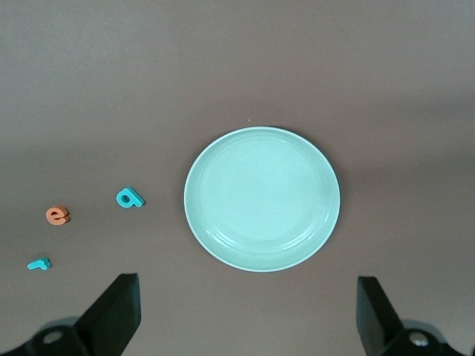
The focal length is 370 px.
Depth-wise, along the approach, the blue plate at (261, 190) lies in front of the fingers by 0.325 m.
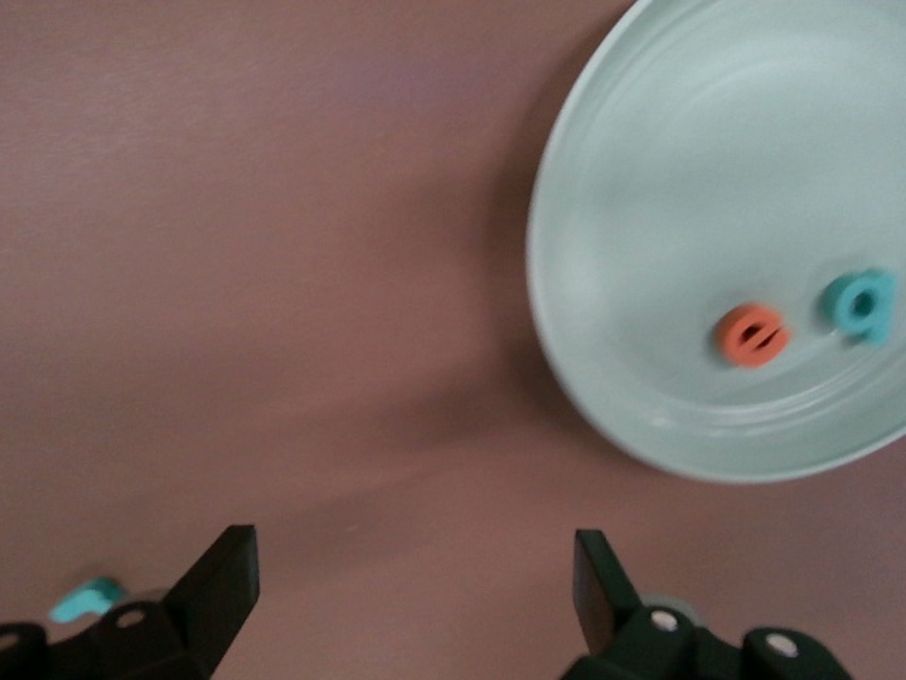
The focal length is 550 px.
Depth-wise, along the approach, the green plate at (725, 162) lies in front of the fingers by 0.050 m.
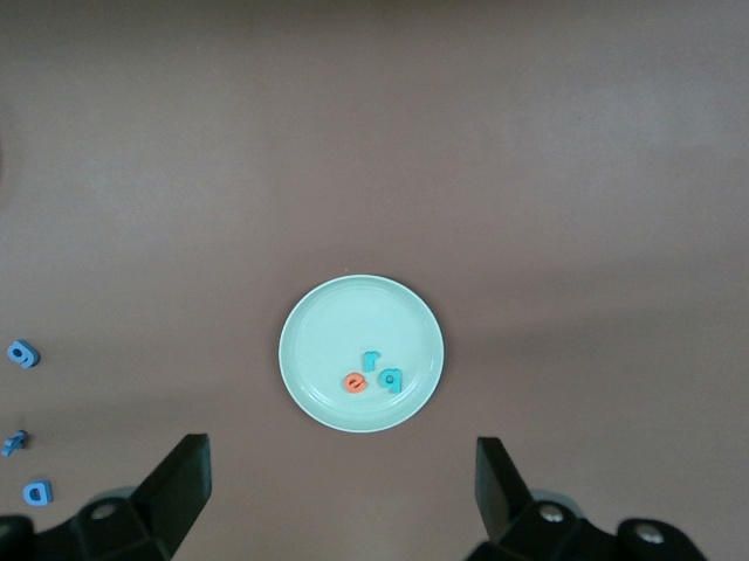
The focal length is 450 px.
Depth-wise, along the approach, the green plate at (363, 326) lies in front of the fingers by 0.397 m.
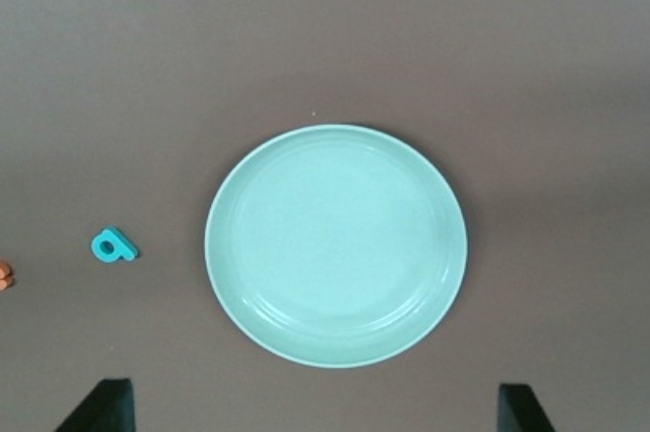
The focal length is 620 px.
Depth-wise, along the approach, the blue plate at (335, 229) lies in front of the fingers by 0.323 m.
